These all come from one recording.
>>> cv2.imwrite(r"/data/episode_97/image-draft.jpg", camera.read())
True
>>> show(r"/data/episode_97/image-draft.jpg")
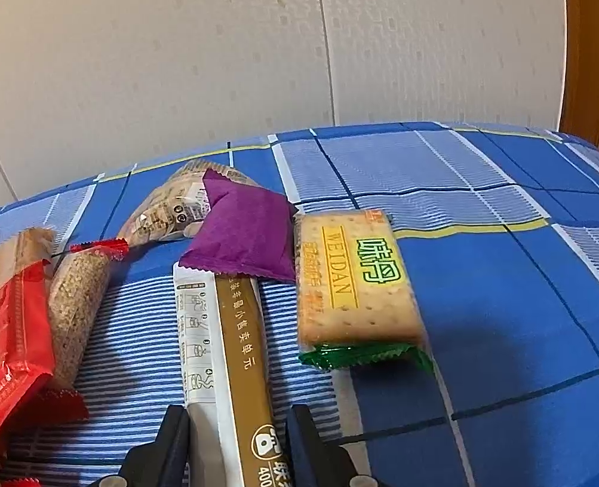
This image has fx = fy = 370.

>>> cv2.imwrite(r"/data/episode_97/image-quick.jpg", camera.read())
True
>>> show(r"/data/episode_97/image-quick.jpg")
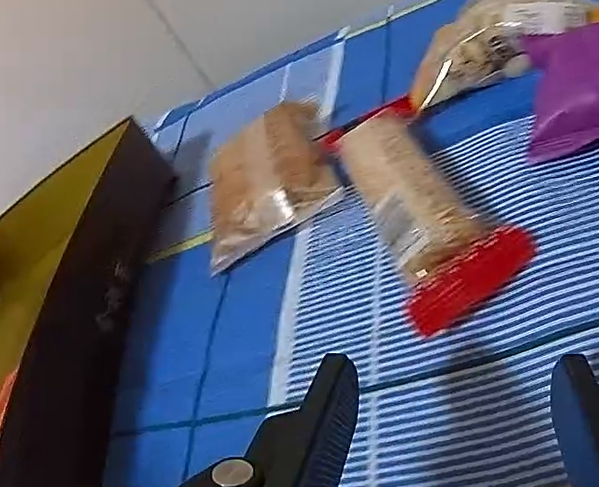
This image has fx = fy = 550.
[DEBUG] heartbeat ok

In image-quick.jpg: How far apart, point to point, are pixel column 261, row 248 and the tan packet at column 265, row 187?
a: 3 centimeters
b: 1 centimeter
a
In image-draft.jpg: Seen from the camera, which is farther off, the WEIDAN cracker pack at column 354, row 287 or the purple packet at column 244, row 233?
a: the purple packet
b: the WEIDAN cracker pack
a
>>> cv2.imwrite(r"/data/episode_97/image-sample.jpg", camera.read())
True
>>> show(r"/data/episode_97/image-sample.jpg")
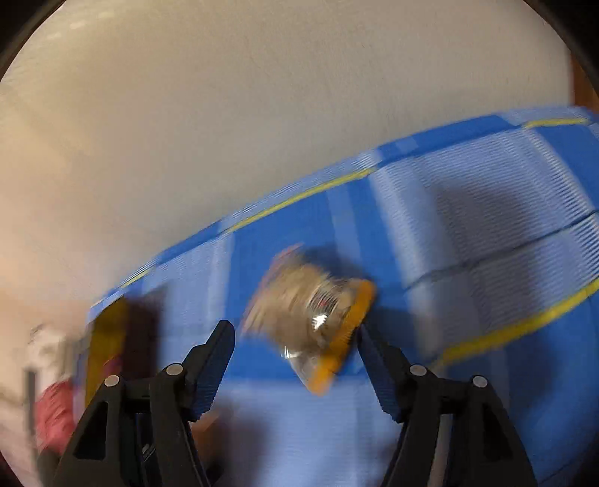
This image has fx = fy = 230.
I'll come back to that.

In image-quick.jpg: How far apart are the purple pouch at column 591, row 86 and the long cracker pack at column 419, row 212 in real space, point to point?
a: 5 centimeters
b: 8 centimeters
b
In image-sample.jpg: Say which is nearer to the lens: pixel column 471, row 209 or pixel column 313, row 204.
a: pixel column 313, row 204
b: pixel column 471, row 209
b
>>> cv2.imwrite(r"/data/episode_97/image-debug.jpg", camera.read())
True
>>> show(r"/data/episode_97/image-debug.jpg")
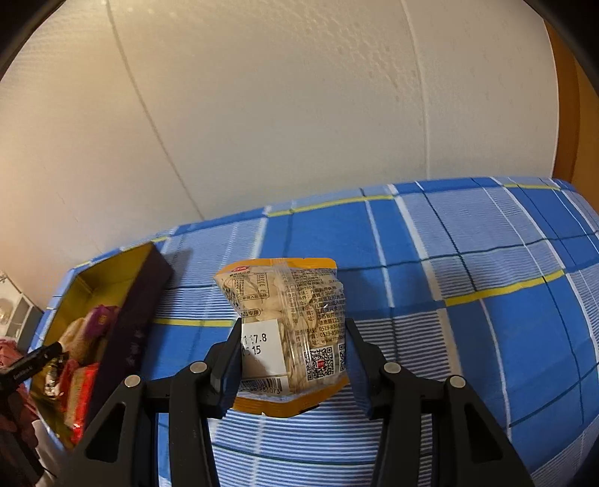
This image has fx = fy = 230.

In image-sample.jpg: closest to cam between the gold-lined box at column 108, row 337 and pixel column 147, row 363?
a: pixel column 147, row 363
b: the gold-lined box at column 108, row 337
a
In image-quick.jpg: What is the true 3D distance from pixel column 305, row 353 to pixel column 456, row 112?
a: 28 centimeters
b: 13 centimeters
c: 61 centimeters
b
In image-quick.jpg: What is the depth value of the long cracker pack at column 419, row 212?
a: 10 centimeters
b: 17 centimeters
b
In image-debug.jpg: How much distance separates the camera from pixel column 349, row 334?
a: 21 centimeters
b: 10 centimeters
b
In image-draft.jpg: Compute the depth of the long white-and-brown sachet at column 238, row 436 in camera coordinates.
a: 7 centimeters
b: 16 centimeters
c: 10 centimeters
c
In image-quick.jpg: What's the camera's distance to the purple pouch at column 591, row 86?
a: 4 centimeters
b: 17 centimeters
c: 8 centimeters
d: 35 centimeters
b
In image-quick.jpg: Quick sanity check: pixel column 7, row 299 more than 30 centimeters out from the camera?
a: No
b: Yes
b
